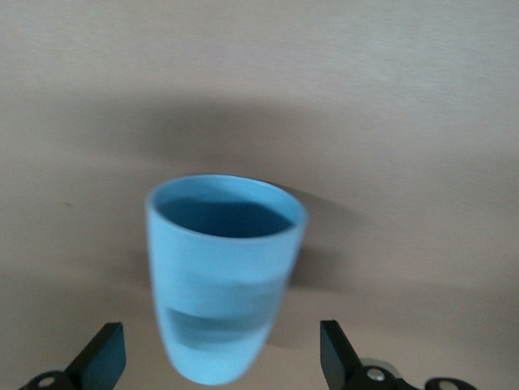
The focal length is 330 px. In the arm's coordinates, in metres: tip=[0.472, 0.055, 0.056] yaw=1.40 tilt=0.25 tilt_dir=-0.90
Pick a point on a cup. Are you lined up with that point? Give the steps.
Cup: pixel (236, 297)
Where the gripper would land: (224, 326)
Gap right in the picture ≈ 0.007 m
Gap up in the picture ≈ 0.017 m
Picture right, in the arm's axes = (cos(yaw), sin(yaw)) = (cos(1.40), sin(1.40)) = (0.170, 0.985)
Picture up, in the arm's axes = (-sin(yaw), cos(yaw)) = (-0.985, 0.170)
Move = gap right × picture right + gap up × picture up = 0.007 × (0.170, 0.985) + 0.017 × (-0.985, 0.170) = (-0.016, 0.010) m
New position = tip + move = (0.472, 0.055) + (-0.016, 0.010) = (0.456, 0.065) m
Length of the move = √((-0.016)² + 0.010²) = 0.019 m
Lined up (within 0.02 m)? 0.019 < 0.02, so yes
